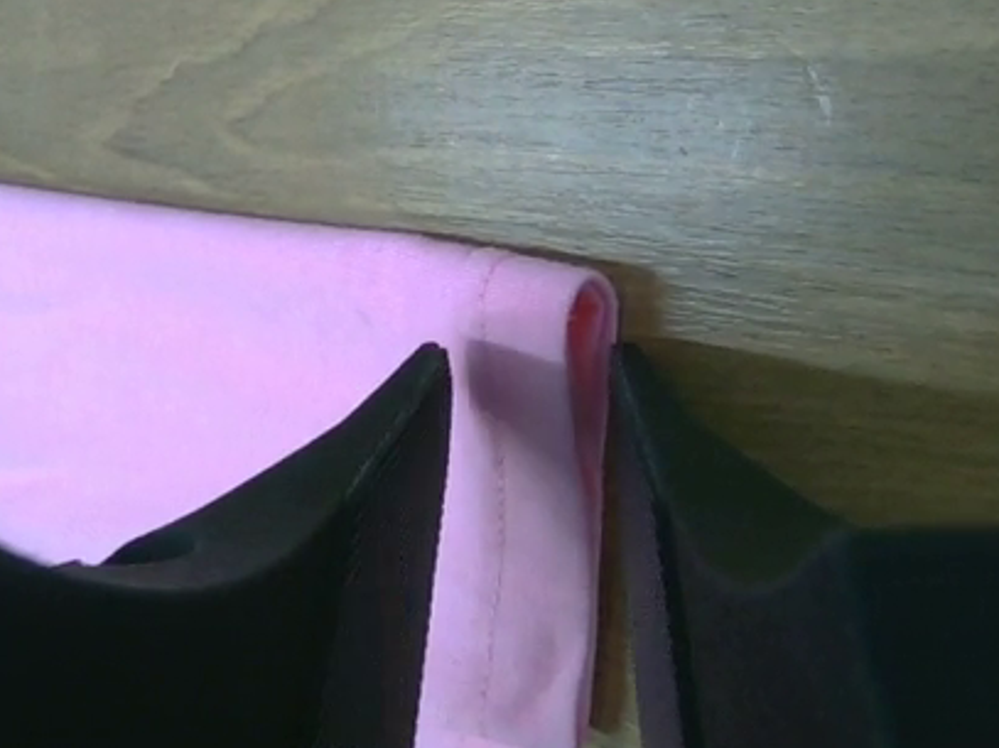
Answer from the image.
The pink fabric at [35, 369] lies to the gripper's left.
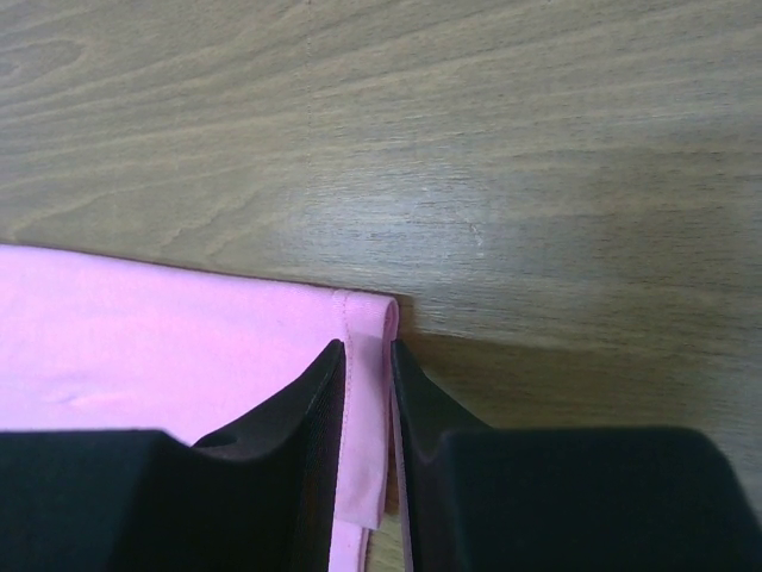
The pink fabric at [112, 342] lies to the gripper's left.
